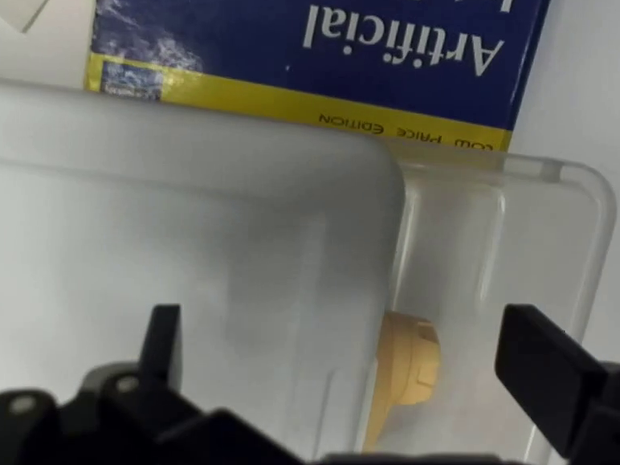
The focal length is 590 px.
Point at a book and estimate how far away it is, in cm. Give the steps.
Position in the image: (381, 51)
Opposite edges: (88, 59), (532, 59)
Size in the image = 532 − 88 = 444 px
Real size ≈ 18.1 cm
Depth = focal length × real size / size in the image = 590 × 18.1 / 444 = 24.1 cm
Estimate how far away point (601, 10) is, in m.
0.281
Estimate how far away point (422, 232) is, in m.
0.304
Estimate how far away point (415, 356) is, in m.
0.265
